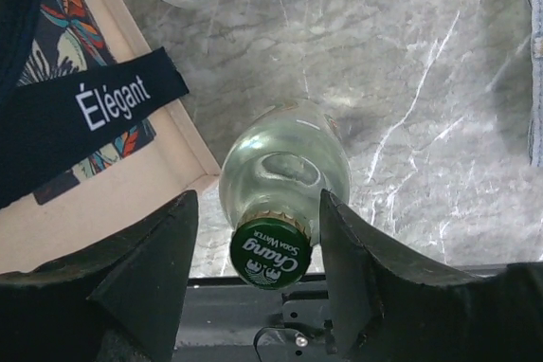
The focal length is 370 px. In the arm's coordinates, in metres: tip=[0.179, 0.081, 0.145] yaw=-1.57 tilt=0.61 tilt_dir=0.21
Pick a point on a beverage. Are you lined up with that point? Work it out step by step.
Beverage: at (288, 157)
Going straight down, the gripper lands at: (256, 199)
Error right in the image ≈ 0.011 m
Error up in the image ≈ 0.014 m
Image right, in the arm's axes = (cos(yaw), sin(yaw)) = (cos(-1.57), sin(-1.57)) = (0.001, -1.000)
Image up, in the arm's axes = (-sin(yaw), cos(yaw)) = (1.000, 0.001)
Move = error right × image right + error up × image up = 0.011 × (0.001, -1.000) + 0.014 × (1.000, 0.001) = (0.014, -0.011) m
Goal = tip + move = (0.179, 0.081) + (0.014, -0.011) = (0.193, 0.070) m
Length of the move = √(0.014² + (-0.011)²) = 0.018 m
Lined up (within 0.02 m)? 0.018 < 0.02, so yes
